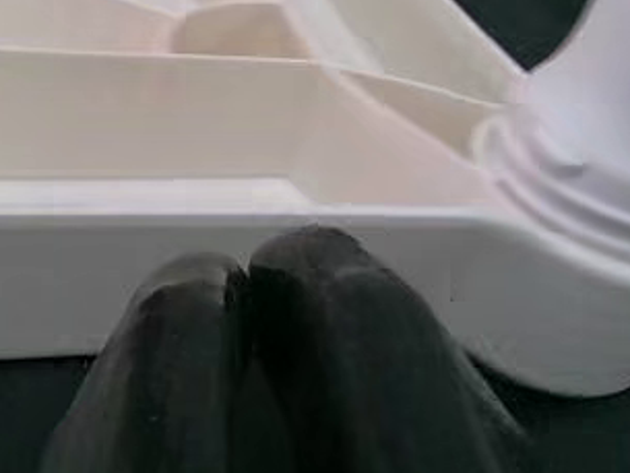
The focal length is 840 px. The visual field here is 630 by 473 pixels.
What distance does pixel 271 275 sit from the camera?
0.09 m

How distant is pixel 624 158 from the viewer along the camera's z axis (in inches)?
5.54

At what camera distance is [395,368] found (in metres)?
0.07

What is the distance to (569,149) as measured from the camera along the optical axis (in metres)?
0.14

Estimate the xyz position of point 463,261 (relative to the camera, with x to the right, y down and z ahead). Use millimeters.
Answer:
(24, 4, 144)

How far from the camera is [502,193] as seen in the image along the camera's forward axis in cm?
14.8

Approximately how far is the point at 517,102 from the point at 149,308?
0.10m

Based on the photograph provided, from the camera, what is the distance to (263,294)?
0.284 feet

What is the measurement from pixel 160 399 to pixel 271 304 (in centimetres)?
2.2

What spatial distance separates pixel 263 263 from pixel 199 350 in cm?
2.4

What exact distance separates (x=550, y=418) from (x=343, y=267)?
93mm

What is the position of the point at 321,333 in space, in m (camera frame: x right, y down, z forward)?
(0.000, 0.008, 0.073)

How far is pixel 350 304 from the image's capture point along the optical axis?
0.07 m

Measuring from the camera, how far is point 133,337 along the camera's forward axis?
0.233 feet

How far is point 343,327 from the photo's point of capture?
7.2cm

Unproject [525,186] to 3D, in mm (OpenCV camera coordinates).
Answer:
(35, -8, 146)
